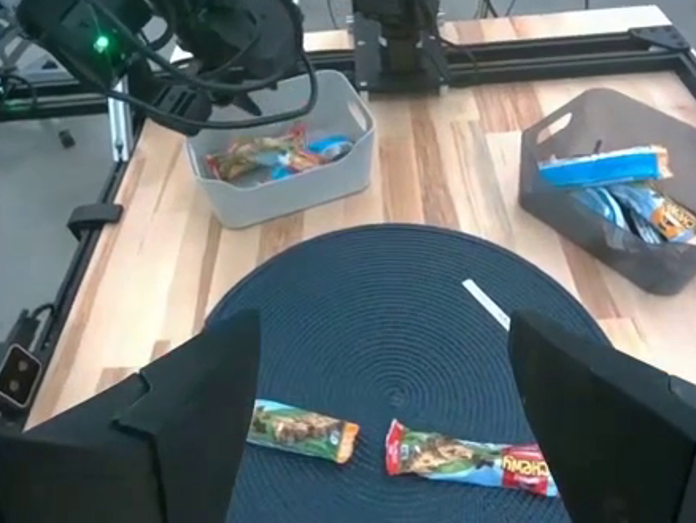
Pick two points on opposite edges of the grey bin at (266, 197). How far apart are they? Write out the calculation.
Physical size ≈ 20.1 cm
Edge pixels: (208, 198), (370, 115)
Size in pixels = √((370 - 208)² + (198 - 115)²) = 182 px
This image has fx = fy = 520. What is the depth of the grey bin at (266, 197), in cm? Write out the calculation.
Depth = focal length · physical size / size in pixels = 520 · 20.1 / 182 = 57.4 cm
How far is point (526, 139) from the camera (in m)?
0.508
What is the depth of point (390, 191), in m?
0.587
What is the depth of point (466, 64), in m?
0.717
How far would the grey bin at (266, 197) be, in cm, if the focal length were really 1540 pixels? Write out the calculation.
Depth = focal length · physical size / size in pixels = 1540 · 20.1 / 182 = 170.1 cm
